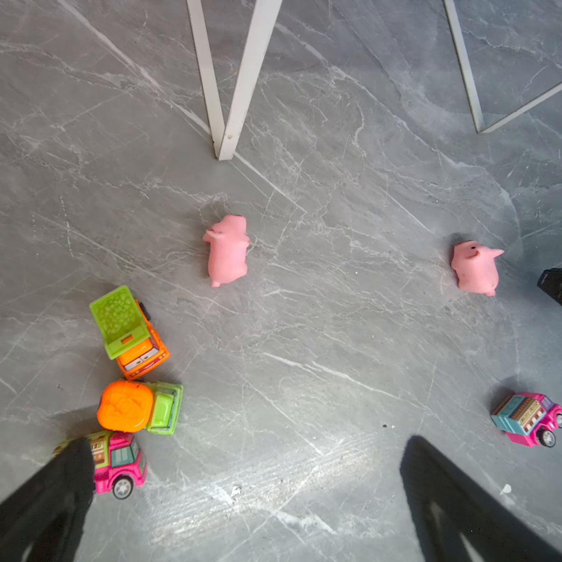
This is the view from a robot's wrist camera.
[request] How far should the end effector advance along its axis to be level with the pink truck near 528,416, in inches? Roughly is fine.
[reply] 5
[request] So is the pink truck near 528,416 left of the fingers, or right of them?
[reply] right
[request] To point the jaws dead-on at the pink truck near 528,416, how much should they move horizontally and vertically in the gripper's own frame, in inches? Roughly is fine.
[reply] right: 9; down: 5
